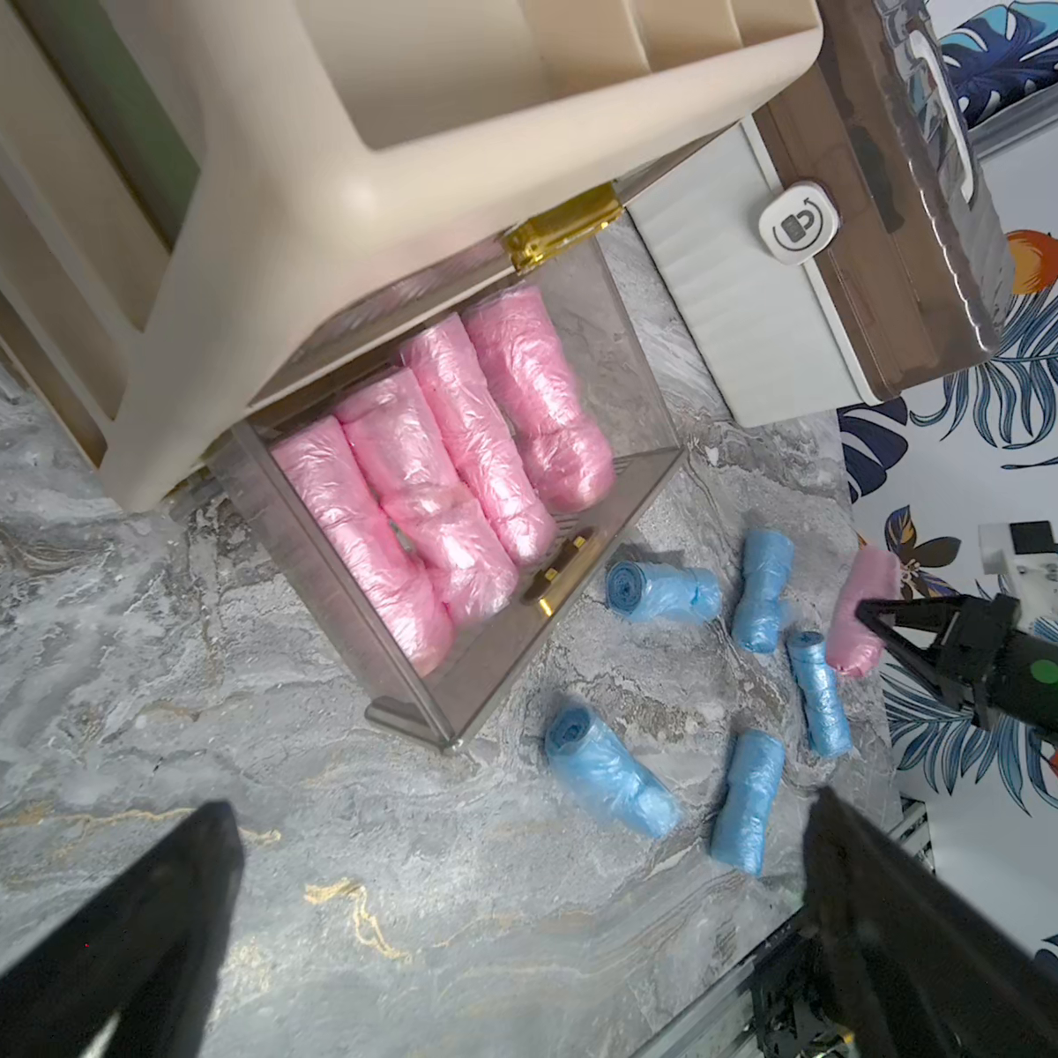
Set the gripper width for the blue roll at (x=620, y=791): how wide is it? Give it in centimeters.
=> I'd estimate 4.2 centimeters.
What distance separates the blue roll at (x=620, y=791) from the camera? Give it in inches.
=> 15.0 inches from the camera.
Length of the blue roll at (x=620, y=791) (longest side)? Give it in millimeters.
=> Looks like 105 millimeters.
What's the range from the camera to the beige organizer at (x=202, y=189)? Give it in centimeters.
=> Depth: 8.6 centimeters.
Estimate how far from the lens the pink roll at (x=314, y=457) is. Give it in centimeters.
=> Maybe 21.9 centimeters.
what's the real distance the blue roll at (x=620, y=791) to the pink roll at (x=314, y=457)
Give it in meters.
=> Roughly 0.286 meters.
